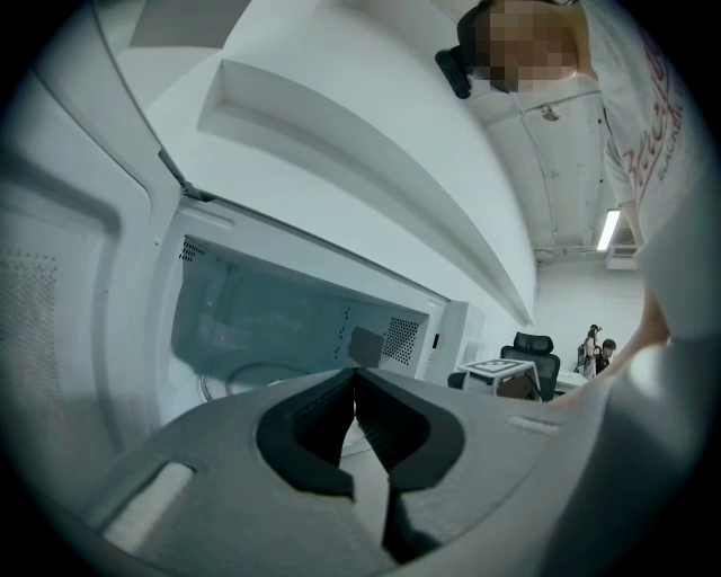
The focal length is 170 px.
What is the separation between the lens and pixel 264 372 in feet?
0.90

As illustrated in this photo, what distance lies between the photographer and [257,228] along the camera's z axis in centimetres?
11.4

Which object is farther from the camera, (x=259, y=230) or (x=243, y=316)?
(x=243, y=316)

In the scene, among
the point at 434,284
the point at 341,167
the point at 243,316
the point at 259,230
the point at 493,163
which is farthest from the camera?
the point at 493,163

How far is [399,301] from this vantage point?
193mm

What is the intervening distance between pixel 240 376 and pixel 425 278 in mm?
742

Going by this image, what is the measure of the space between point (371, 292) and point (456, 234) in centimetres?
90.9

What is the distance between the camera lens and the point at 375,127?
0.39 metres

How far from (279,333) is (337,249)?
30.2 cm

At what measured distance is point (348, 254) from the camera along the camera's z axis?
0.509 ft

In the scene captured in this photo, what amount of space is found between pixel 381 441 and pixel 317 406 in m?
0.04

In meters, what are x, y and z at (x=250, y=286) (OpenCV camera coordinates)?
(-0.226, 0.003, 0.334)

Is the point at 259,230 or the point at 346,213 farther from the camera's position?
the point at 346,213

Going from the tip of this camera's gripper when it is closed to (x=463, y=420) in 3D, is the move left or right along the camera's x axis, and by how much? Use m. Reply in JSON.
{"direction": "right", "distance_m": 0.032}

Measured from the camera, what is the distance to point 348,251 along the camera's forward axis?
0.507ft

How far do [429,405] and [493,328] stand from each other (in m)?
1.88

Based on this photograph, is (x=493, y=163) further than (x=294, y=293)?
Yes

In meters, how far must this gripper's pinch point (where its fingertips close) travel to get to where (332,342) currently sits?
0.33

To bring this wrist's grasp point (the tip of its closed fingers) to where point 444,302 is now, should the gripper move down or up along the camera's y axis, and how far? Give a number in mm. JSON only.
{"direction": "up", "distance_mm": 27}

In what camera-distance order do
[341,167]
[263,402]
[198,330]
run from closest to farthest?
[263,402] < [198,330] < [341,167]

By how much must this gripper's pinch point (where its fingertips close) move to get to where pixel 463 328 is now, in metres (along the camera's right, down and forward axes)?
(0.150, 0.009, 0.110)

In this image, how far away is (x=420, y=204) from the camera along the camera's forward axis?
0.70 m

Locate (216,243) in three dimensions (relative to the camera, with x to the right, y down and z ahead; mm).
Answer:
(-100, -30, 101)

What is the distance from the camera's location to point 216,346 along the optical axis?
0.27 metres

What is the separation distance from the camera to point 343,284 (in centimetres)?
15.4

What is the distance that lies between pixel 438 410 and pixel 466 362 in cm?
24.3

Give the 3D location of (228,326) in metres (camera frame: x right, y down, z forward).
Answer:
(-0.268, 0.086, 0.305)
